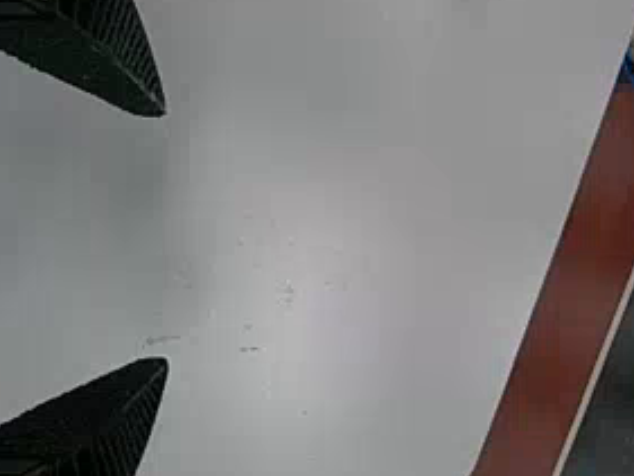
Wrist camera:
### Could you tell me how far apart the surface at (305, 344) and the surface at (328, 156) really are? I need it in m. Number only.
0.11

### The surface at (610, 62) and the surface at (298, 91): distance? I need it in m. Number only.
0.30

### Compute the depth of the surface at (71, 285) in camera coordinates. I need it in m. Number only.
0.21

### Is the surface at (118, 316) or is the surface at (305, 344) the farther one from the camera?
surface at (305, 344)

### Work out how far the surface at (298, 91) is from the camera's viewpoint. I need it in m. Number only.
0.24

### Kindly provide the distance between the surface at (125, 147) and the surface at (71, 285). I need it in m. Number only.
0.06

